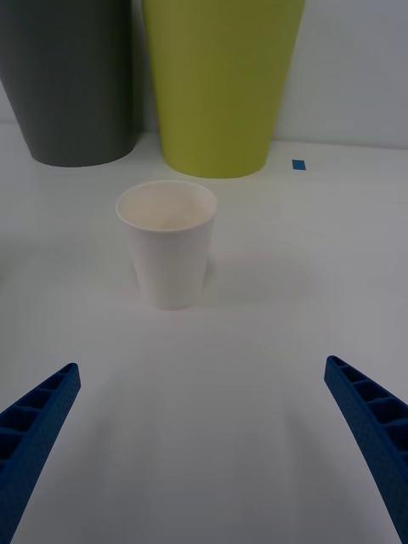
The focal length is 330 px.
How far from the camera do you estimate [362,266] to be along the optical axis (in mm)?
318

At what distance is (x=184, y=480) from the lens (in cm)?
17.4

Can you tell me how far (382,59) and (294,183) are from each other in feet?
0.800

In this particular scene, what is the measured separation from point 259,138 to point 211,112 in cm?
8.0

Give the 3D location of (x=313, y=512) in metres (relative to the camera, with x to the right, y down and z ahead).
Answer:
(0.055, 0.120, 0.165)

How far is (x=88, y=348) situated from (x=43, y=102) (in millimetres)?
333

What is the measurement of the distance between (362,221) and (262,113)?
0.595ft

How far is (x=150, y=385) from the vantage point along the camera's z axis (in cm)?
21.6

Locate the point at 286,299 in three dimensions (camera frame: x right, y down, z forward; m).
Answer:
(0.070, 0.023, 0.280)

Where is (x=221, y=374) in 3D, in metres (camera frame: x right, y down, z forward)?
(0.013, 0.068, 0.224)

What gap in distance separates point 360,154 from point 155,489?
562mm

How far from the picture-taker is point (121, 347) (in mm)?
239

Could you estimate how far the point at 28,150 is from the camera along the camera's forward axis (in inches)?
20.39

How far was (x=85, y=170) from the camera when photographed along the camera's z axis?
46.5 cm

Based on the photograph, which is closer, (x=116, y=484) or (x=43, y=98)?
(x=116, y=484)

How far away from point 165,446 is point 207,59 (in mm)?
369

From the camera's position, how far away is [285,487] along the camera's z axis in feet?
0.568

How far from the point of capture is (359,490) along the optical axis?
17.3 cm

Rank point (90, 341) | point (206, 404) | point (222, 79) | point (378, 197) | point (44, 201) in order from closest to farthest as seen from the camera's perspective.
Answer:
point (206, 404), point (90, 341), point (222, 79), point (44, 201), point (378, 197)

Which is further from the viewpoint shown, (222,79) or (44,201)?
(44,201)

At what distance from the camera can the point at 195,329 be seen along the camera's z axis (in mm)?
253

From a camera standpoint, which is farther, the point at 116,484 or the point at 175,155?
the point at 175,155

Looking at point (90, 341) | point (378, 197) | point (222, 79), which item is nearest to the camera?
point (90, 341)
